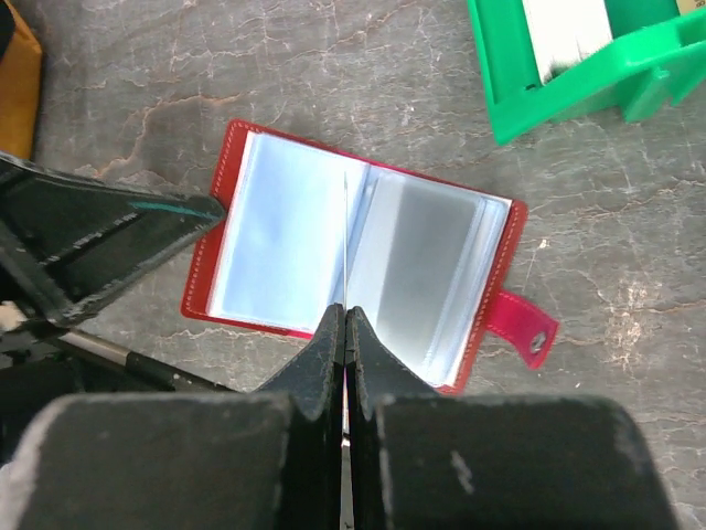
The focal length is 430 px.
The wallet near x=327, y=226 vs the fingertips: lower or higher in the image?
higher
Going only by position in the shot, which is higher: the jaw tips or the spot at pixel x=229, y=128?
the spot at pixel x=229, y=128
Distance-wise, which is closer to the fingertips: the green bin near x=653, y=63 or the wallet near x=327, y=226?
the wallet
